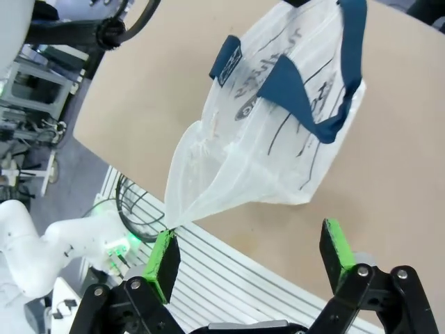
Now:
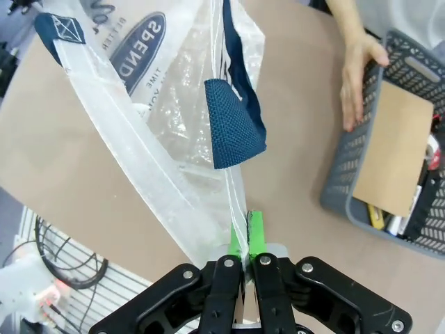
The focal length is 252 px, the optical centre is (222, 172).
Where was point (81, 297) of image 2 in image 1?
[148, 251]
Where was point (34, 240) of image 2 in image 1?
[114, 198]
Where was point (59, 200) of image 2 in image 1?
[140, 159]
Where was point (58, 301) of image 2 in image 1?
[126, 253]
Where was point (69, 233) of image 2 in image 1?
[145, 187]
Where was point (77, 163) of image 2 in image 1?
[158, 129]
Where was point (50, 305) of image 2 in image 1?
[118, 255]
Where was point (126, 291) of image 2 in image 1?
[189, 247]
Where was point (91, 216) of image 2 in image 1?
[166, 172]
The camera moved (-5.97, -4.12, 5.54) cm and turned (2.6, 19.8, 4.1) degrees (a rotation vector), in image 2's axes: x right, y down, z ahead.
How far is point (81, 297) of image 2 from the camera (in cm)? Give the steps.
In image 1: (148, 251)
Lens distortion: too large to triangulate
Estimated depth ≈ 54.6 cm
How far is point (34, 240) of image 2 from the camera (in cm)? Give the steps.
In image 1: (114, 198)
Lens distortion: too large to triangulate
Estimated depth ≈ 55.9 cm
